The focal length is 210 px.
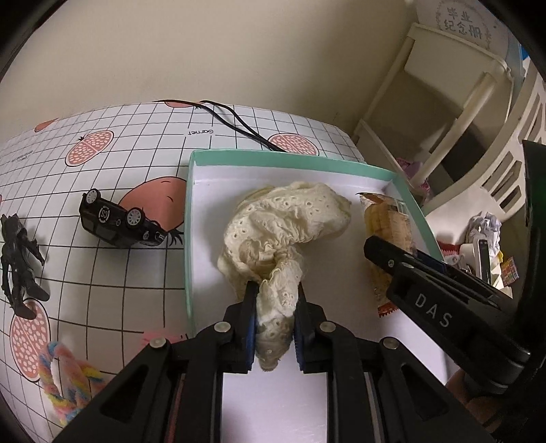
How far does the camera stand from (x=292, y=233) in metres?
0.11

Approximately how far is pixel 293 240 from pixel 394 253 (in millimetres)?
69

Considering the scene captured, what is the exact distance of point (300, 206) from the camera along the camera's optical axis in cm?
12.4

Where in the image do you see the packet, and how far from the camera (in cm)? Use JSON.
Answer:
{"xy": [385, 218], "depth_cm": 14.8}

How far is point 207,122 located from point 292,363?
269mm

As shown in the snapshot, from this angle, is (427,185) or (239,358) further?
(427,185)

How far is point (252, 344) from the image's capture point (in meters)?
0.08

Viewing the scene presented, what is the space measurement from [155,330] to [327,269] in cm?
12.8

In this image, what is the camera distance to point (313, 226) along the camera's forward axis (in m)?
0.12

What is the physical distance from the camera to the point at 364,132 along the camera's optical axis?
374 millimetres

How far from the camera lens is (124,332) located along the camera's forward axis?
0.10 m

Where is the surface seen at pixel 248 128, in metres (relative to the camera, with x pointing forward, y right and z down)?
(0.232, -0.029, -0.130)

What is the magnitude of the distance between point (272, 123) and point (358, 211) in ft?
0.57

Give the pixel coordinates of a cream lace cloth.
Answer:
(290, 218)

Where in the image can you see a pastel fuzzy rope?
[65,378]

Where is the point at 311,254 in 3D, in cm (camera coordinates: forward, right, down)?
(15.9, 3.0, 1.5)

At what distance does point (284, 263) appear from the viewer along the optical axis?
10.7 cm

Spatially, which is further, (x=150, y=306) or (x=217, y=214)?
(x=217, y=214)

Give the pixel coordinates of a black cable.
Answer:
[245,126]

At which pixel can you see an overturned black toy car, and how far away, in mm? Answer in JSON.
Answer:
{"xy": [112, 221], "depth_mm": 102}

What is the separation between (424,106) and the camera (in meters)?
0.33

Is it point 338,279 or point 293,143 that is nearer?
point 338,279
